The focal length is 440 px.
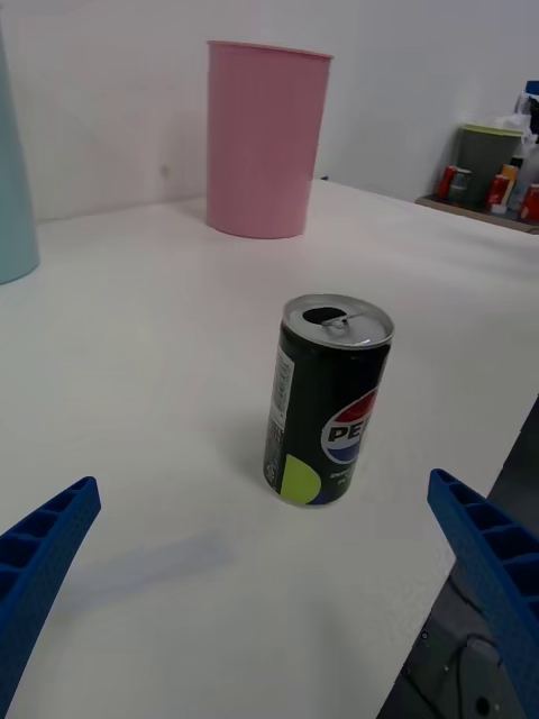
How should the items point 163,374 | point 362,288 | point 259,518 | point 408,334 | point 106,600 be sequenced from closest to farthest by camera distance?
point 106,600 → point 259,518 → point 163,374 → point 408,334 → point 362,288

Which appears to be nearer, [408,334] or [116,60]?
[408,334]

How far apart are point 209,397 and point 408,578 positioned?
0.550 feet

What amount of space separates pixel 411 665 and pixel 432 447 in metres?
0.131

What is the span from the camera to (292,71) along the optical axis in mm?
509

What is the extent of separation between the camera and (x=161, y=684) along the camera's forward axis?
0.533 ft

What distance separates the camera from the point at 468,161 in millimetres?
1507

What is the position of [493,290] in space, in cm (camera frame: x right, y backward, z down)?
(27.3, -53.2, -8.6)

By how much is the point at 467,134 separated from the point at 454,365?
1448 mm

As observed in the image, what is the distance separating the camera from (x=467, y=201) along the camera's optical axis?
1.527 m

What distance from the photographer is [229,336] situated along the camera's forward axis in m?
0.386

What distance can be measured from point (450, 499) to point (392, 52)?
1.208 m

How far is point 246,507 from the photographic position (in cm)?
23.3

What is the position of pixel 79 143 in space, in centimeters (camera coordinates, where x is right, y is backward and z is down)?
(-25.3, -58.8, -29.4)

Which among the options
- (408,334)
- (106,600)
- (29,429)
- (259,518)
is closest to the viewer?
(106,600)

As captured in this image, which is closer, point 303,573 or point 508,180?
point 303,573

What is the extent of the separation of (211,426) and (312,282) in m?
0.270

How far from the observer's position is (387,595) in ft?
0.653

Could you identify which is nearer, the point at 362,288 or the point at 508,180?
the point at 362,288

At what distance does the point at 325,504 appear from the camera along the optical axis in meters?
0.240

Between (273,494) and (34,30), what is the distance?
1.915 feet

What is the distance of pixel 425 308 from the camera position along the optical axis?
47.0 centimetres

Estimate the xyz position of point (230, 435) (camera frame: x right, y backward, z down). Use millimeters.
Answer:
(-23, -279, 46)
